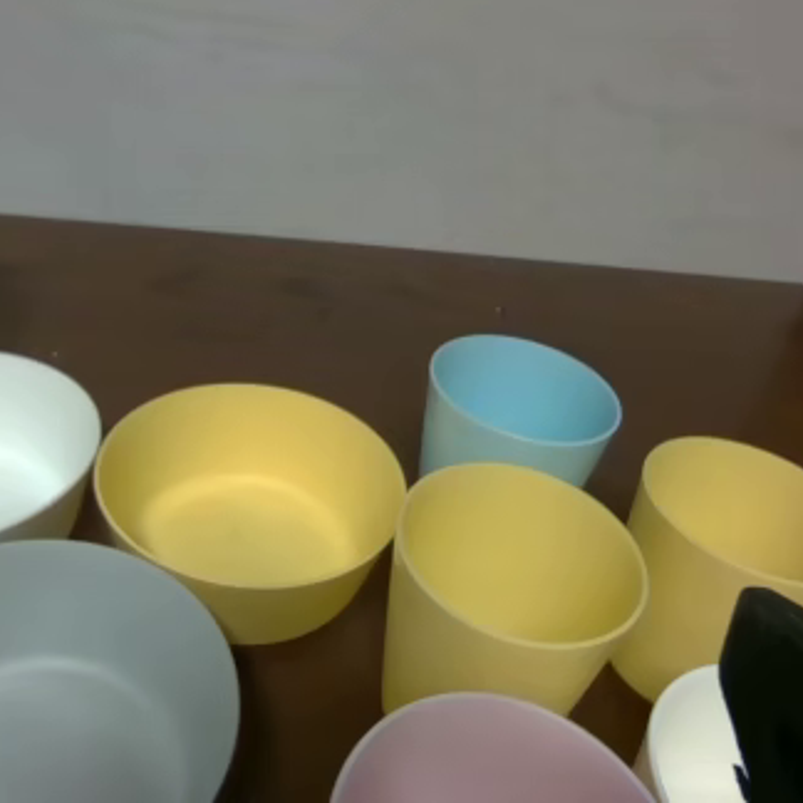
With pixel x growing to the right, is the gripper's x-coordinate smaller or larger than the blue cup at (524, 407)'s in the camera image?
A. larger
B. smaller
B
Placing a thin print of this photo face up on a lightbox and looking down, which side would the blue cup at (524, 407) appear on: right or left?
A. left
B. right
B
